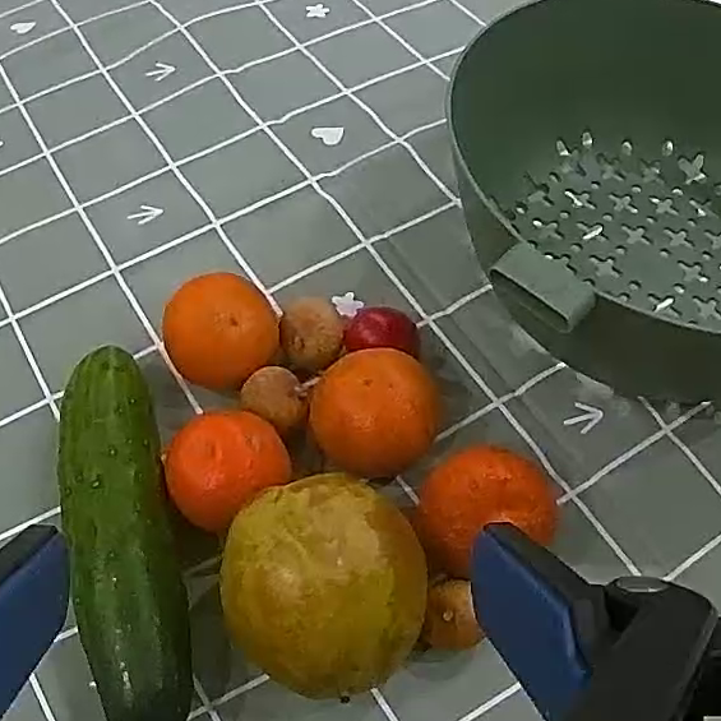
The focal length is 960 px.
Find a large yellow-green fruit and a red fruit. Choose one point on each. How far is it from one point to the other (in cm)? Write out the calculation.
Large yellow-green fruit: pixel (324, 567), depth ≈ 26.2 cm
Red fruit: pixel (374, 331), depth ≈ 35.3 cm
Gap across the image ≈ 6.9 cm
Depth gap = 35.3 - 26.2 = 9.1 cm
Distance = √(gap across the image² + depth gap²) = √(6.9² + 9.1²) = 11.4 cm
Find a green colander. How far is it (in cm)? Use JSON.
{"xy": [693, 204], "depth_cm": 41.2}
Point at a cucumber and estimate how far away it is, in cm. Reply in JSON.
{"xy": [133, 624], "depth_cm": 27.9}
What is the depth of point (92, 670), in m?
0.281
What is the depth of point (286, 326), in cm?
36.1
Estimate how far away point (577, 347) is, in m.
0.326
